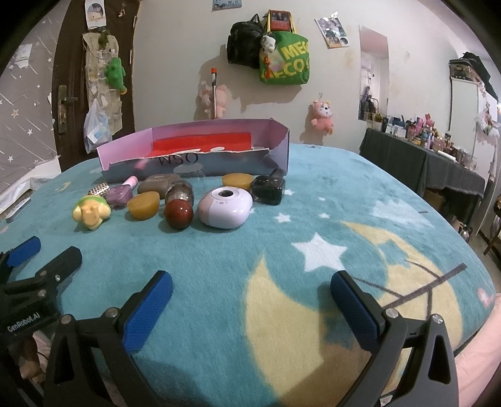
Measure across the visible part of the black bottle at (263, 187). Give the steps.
Real span ≈ 3.6 cm
Edges: (250, 187), (284, 187)
Span in the image = 284 - 250 = 34 px
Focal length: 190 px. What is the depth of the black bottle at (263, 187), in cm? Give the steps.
Distance from the camera = focal length · real span / span in the image = 190 · 3.6 / 34 = 20.1 cm
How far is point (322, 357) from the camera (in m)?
0.072
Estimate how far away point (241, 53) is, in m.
0.854
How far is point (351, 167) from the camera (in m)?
0.328
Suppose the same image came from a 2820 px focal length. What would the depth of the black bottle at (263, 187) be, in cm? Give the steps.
Distance from the camera = focal length · real span / span in the image = 2820 · 3.6 / 34 = 298.6 cm
